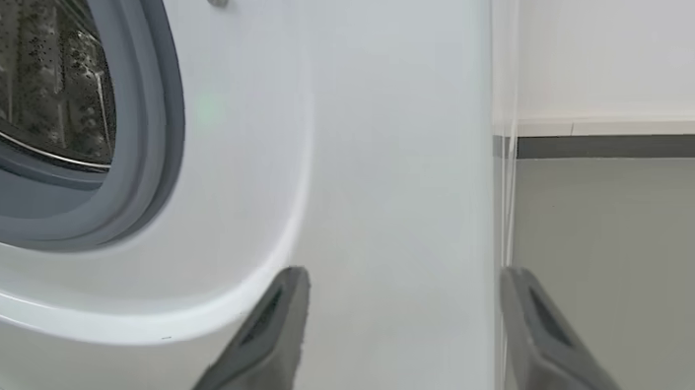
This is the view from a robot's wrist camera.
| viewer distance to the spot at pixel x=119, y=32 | 21.9 cm. |
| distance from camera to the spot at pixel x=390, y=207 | 21.3 cm. |
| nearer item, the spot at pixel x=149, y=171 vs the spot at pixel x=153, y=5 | The spot at pixel x=153, y=5. |
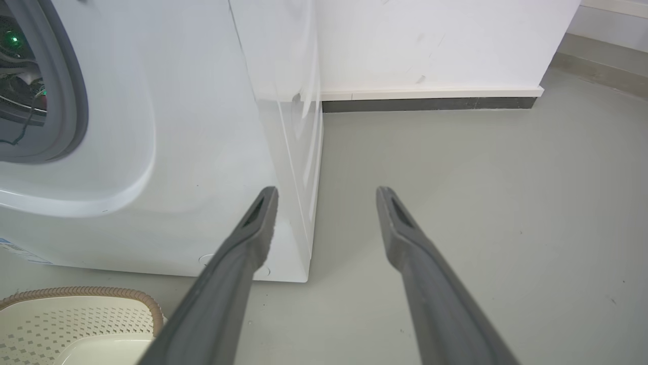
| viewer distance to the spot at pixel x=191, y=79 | 16.6 cm. |
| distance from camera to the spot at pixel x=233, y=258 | 7.3 cm. |
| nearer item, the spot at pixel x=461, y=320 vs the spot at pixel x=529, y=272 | The spot at pixel x=461, y=320. |
